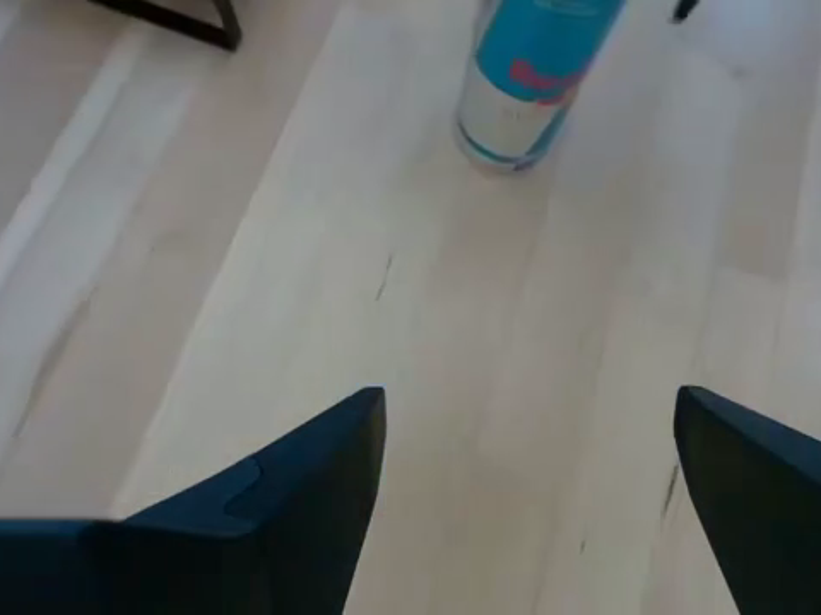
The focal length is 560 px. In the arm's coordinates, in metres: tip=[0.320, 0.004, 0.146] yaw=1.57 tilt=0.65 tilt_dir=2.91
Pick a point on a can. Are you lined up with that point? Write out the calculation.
Can: pixel (529, 86)
Spot straight below the gripper: (441, 445)
Error right in the picture ≈ 0.023 m
Error up in the picture ≈ 0.130 m
Picture right, in the arm's axes = (cos(yaw), sin(yaw)) = (cos(1.57), sin(1.57)) = (0.001, 1.000)
Picture up, in the arm's axes = (-sin(yaw), cos(yaw)) = (-1.000, 0.001)
Move = error right × picture right + error up × picture up = 0.023 × (0.001, 1.000) + 0.130 × (-1.000, 0.001) = (-0.130, 0.023) m
Target = tip + move = (0.320, 0.004) + (-0.130, 0.023) = (0.190, 0.027) m
Length of the move = √((-0.130)² + 0.023²) = 0.132 m
Lined up (within 0.02 m)? 0.132 ≥ 0.02, so no
